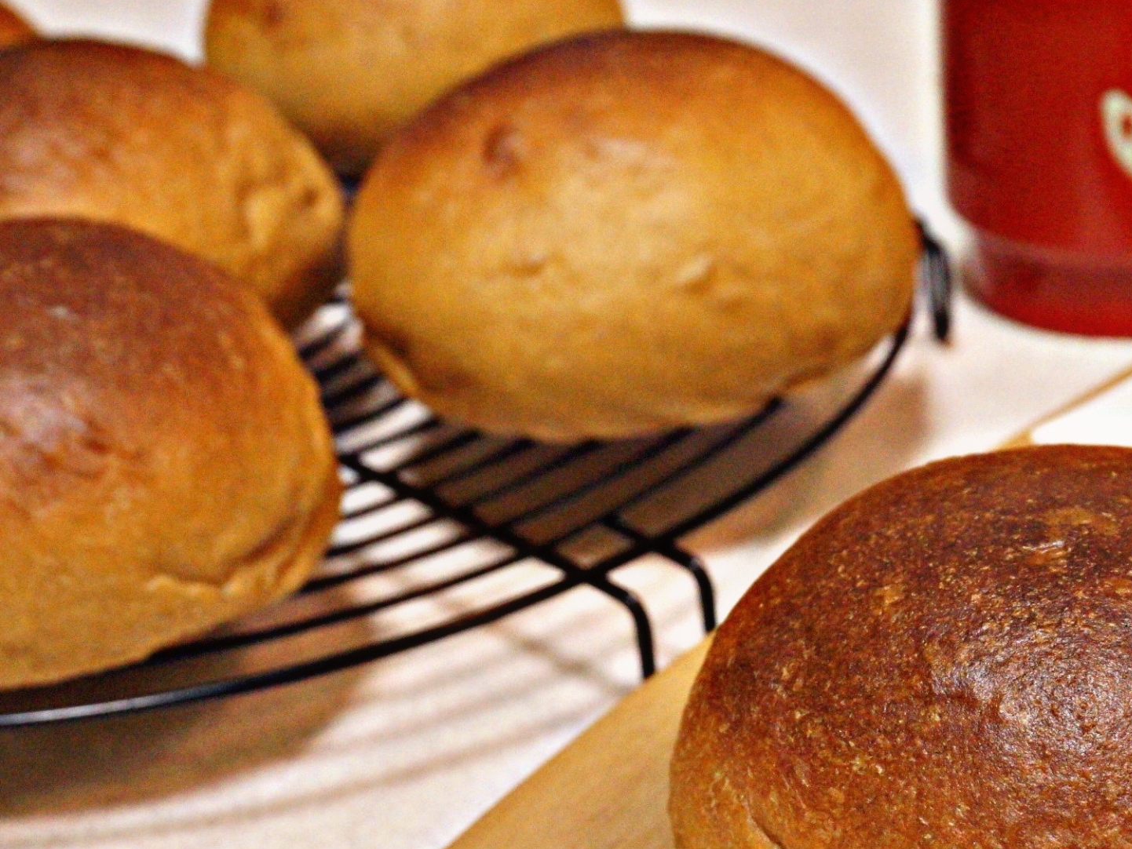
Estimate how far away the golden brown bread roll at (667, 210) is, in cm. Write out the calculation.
Edges: (347, 235), (919, 235)
Real span ≈ 10.1 cm
Apparent span = 919 - 347 = 572 px
Focal length ≈ 2330 px
Distance from the camera = focal length × real span / apparent span = 2330 × 10.1 / 572 = 41.1 cm
